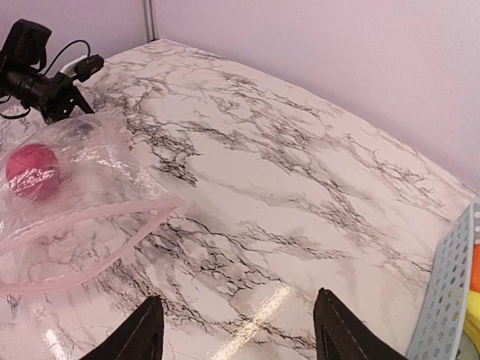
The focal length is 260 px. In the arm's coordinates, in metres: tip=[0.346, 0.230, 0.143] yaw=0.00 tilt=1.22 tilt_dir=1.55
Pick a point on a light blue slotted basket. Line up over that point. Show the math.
Light blue slotted basket: pixel (447, 284)
Spot straight below the gripper: (229, 346)
Error right in the picture ≈ 0.211 m
Error up in the picture ≈ 0.019 m
Picture right, in the arm's axes = (cos(yaw), sin(yaw)) = (cos(0.00), sin(0.00)) = (1.000, 0.000)
Picture up, in the arm's axes = (-sin(yaw), cos(yaw)) = (0.000, 1.000)
Move = error right × picture right + error up × picture up = 0.211 × (1.000, 0.000) + 0.019 × (0.000, 1.000) = (0.211, 0.019) m
Goal = tip + move = (0.346, 0.230) + (0.211, 0.019) = (0.557, 0.249) m
Length of the move = √(0.211² + 0.019²) = 0.212 m
Lined up before moving (within 0.02 m)? 0.212 ≥ 0.02, so no
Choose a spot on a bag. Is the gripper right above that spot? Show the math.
Bag: pixel (79, 202)
Spot straight below the gripper: (229, 346)
Error right in the picture ≈ -0.192 m
Error up in the picture ≈ 0.152 m
Picture right, in the arm's axes = (cos(yaw), sin(yaw)) = (cos(0.00), sin(0.00)) = (1.000, 0.000)
Picture up, in the arm's axes = (-sin(yaw), cos(yaw)) = (0.000, 1.000)
Move = error right × picture right + error up × picture up = -0.192 × (1.000, 0.000) + 0.152 × (0.000, 1.000) = (-0.192, 0.152) m
Goal = tip + move = (0.346, 0.230) + (-0.192, 0.152) = (0.154, 0.382) m
Length of the move = √((-0.192)² + 0.152²) = 0.245 m
Lined up (within 0.02 m)? 0.245 ≥ 0.02, so no
